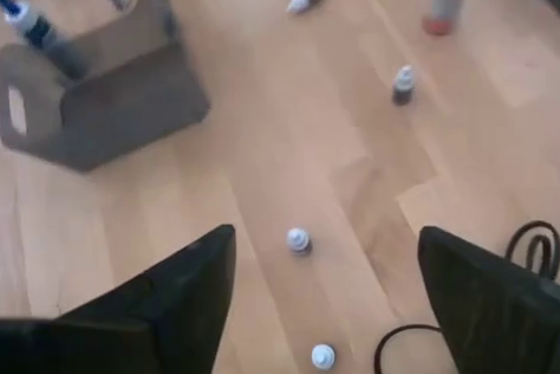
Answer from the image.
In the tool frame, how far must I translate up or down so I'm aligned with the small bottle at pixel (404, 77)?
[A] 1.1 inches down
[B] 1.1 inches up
B
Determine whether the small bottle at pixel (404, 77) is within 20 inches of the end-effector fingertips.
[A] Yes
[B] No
A
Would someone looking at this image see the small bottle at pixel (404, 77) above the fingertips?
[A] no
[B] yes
B
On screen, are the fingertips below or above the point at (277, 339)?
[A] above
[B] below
A
